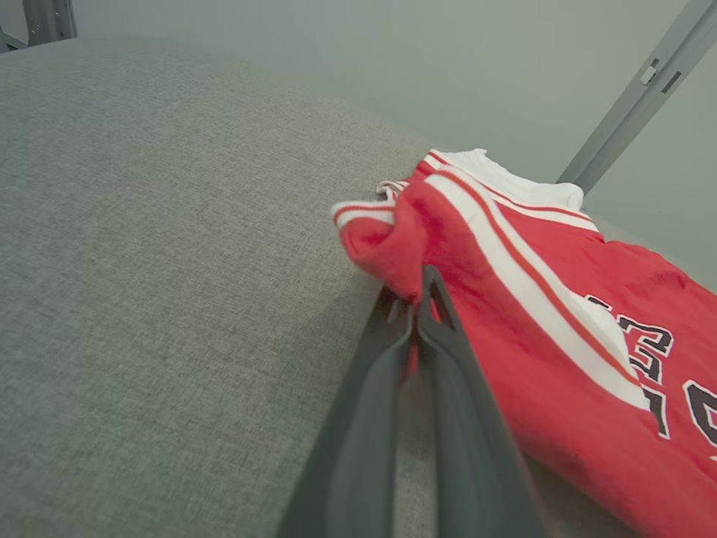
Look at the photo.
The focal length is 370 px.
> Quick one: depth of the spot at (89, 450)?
4.6 inches
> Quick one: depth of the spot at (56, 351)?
5.2 inches
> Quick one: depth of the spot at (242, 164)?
8.8 inches
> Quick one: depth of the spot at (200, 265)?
6.6 inches
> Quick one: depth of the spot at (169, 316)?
5.9 inches
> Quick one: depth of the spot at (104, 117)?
8.7 inches
